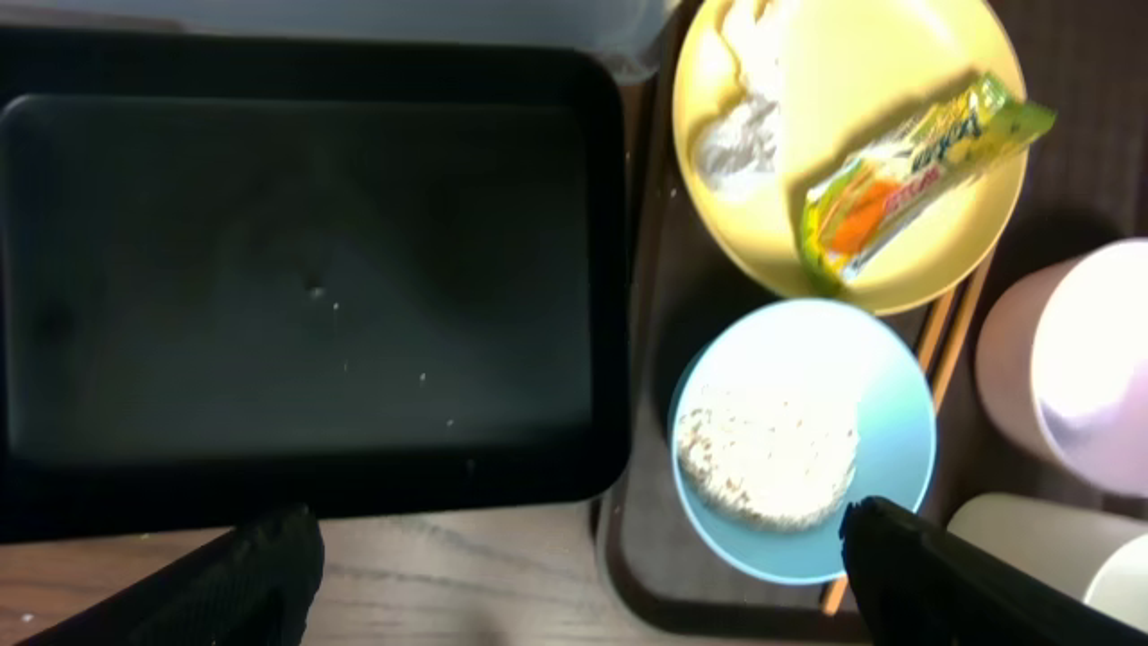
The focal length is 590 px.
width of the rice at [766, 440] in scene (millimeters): 89
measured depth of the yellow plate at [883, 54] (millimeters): 297
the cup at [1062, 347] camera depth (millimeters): 315
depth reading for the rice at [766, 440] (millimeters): 290
